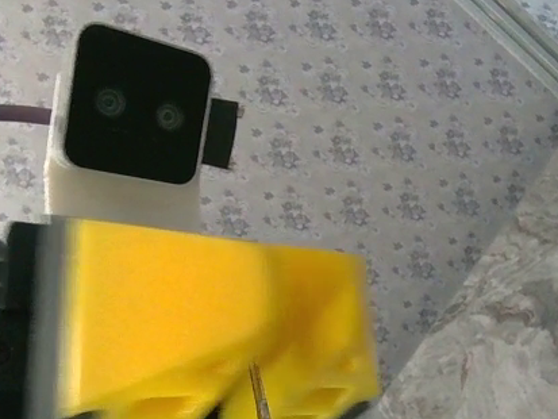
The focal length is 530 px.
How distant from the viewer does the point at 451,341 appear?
631 millimetres

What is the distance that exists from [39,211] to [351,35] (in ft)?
1.572

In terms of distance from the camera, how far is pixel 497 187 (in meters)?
0.789

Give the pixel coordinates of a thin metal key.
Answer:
[260, 396]

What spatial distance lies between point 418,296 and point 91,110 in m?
0.691

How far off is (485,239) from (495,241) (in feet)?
0.278

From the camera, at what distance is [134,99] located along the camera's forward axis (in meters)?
0.141

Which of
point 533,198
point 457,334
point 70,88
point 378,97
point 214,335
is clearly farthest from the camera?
point 378,97

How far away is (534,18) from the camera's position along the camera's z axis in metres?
0.746

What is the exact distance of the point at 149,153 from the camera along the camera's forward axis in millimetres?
143

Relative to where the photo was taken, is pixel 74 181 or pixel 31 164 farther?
pixel 31 164

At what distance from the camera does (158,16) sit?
0.705 m

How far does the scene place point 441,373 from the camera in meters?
0.607

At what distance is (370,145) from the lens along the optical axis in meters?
0.756

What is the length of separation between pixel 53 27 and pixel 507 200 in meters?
0.672

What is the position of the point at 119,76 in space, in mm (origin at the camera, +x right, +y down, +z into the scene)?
(-41, -34, 139)

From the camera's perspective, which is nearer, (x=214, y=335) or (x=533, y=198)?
(x=214, y=335)

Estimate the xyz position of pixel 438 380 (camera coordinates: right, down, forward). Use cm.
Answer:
(18.6, 19.9, 60.2)
